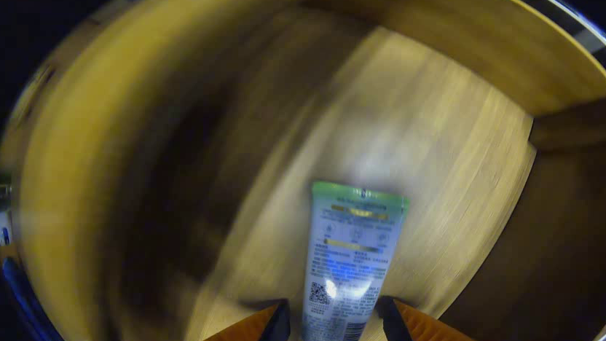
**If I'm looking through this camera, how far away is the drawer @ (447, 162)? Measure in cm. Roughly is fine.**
13 cm

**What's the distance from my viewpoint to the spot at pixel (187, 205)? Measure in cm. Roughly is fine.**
14 cm

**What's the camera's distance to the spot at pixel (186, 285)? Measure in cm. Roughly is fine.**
14 cm

